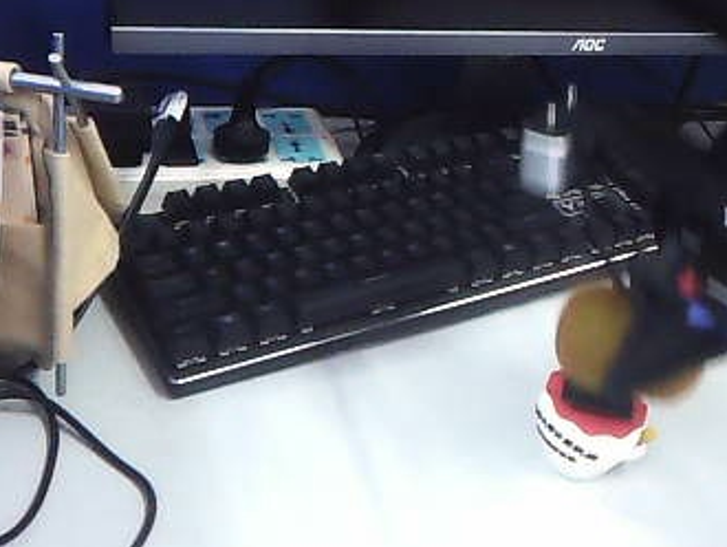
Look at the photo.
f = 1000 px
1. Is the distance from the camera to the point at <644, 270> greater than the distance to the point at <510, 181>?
No.
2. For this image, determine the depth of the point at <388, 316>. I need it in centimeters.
57.8
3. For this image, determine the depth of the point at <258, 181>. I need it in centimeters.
62.3
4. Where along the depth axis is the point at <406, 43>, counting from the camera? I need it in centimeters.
60.5
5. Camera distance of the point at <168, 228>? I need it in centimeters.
58.2
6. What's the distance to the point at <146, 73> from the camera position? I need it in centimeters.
69.0
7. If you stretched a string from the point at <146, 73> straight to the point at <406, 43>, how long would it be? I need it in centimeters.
19.7
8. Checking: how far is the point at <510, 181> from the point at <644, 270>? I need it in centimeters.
26.4
